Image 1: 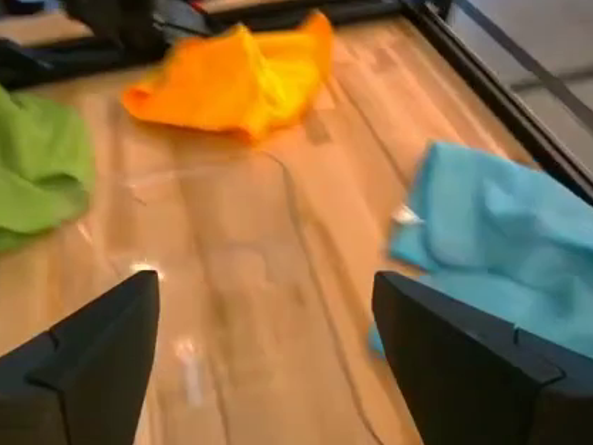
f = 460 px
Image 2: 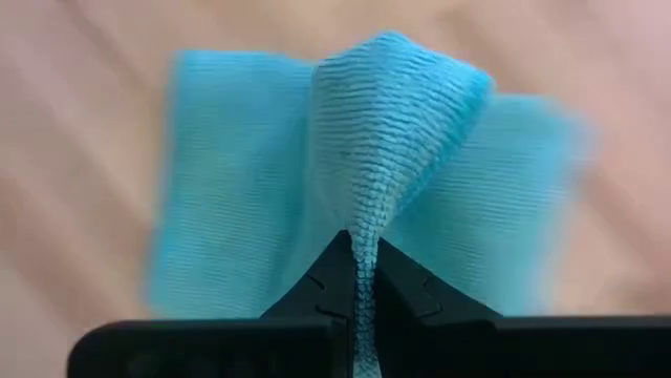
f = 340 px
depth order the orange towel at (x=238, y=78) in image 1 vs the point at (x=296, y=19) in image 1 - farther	The point at (x=296, y=19) in image 1.
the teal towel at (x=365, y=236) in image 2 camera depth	9.5 cm.
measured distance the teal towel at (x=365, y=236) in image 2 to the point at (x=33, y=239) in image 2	19.7 cm.
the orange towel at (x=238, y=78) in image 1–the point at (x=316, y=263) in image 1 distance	22.7 cm.
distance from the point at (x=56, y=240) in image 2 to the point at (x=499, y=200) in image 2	23.2 cm.
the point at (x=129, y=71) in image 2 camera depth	17.5 cm.
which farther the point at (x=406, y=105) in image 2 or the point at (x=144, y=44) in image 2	The point at (x=144, y=44) in image 2.
